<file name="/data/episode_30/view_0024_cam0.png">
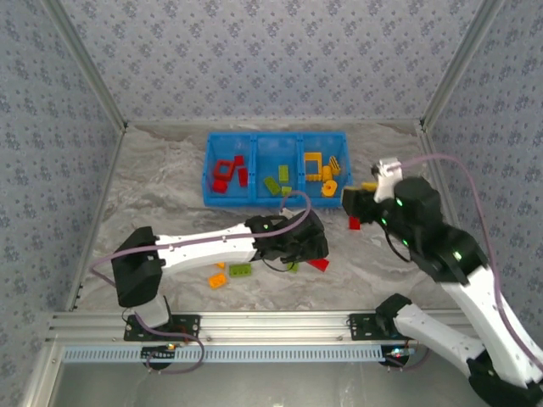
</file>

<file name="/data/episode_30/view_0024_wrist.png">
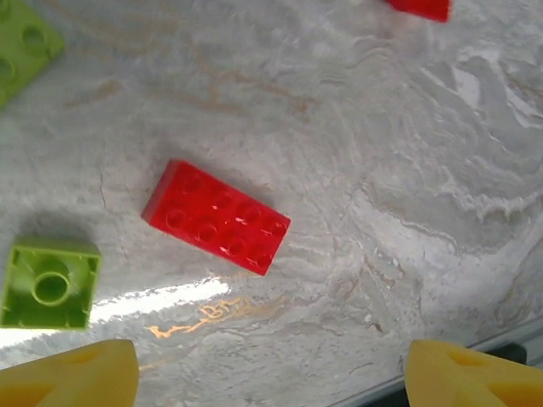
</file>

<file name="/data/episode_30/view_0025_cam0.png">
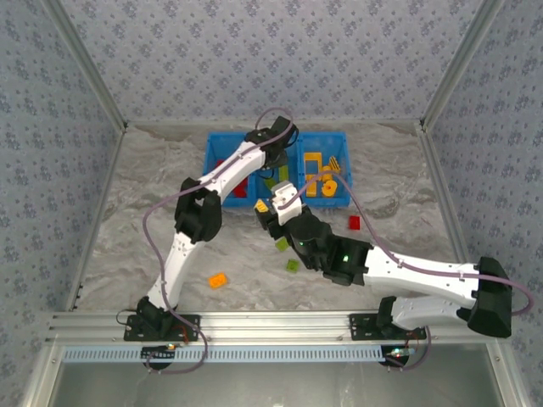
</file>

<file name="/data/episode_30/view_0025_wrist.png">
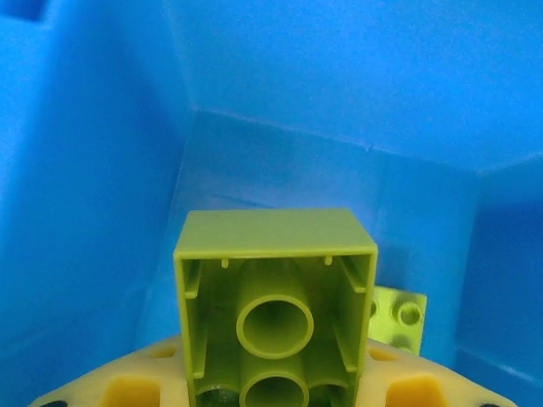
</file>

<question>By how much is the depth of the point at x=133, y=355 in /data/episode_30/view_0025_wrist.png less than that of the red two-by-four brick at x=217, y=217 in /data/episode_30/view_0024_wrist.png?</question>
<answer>10.5 cm</answer>
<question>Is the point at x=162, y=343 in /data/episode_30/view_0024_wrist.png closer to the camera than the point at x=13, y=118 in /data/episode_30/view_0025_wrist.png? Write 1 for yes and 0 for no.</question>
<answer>0</answer>
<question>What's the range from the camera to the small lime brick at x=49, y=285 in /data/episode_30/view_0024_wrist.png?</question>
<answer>around 15.5 cm</answer>
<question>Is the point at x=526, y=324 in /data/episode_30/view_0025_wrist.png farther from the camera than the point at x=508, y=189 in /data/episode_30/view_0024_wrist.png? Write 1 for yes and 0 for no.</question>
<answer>0</answer>
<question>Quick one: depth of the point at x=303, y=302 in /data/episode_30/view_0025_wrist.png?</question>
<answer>around 6.4 cm</answer>
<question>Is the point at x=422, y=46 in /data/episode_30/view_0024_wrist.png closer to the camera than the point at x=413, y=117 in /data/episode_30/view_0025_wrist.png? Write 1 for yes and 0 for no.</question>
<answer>0</answer>
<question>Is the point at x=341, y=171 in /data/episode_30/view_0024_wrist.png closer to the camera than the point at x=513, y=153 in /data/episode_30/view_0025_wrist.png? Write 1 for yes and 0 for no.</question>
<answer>0</answer>
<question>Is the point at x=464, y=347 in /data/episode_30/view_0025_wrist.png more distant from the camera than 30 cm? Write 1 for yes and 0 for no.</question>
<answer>0</answer>
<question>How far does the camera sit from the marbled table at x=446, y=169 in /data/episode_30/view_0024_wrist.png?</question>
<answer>around 27.8 cm</answer>
